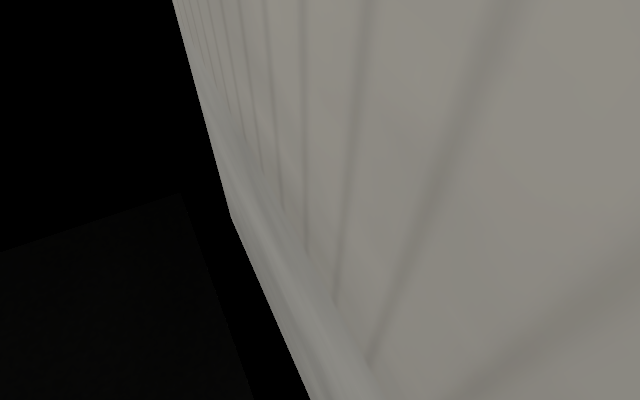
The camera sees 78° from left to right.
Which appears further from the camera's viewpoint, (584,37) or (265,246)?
(265,246)

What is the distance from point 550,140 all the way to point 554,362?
16.9cm

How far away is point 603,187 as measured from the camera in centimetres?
20.8

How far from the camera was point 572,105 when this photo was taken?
20.8 cm

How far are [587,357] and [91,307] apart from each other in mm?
2529

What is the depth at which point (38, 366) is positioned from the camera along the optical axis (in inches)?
80.42

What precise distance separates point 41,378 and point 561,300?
2.502 m

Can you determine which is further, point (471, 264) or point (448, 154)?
point (471, 264)

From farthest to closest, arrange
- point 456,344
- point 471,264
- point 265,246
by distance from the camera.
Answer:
point 265,246 > point 456,344 > point 471,264

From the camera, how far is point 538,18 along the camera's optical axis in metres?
0.208

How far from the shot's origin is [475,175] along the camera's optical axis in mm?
296

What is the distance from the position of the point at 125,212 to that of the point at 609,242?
9.373ft

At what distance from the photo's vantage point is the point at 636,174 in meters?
0.190

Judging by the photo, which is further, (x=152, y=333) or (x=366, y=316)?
(x=152, y=333)

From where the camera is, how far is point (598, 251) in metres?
0.223

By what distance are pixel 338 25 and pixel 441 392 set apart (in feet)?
1.473

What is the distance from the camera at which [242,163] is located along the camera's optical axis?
4.480 ft

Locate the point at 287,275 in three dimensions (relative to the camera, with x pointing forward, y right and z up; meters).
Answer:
(1.309, -0.108, -0.251)

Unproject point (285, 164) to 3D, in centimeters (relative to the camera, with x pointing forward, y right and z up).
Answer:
(81.5, -7.1, 7.4)

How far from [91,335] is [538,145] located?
247.9cm

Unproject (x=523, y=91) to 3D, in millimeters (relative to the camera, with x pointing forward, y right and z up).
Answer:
(232, 120, 64)

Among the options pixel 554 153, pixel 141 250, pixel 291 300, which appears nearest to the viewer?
pixel 554 153

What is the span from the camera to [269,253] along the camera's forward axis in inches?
60.43
